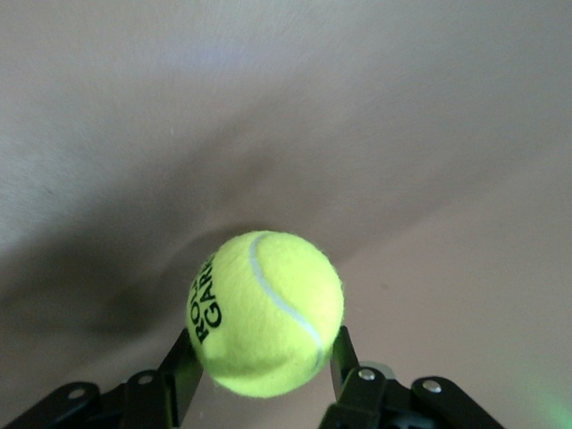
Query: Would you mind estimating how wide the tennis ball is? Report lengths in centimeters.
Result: 7.0
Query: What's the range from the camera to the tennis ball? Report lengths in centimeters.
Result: 13.4
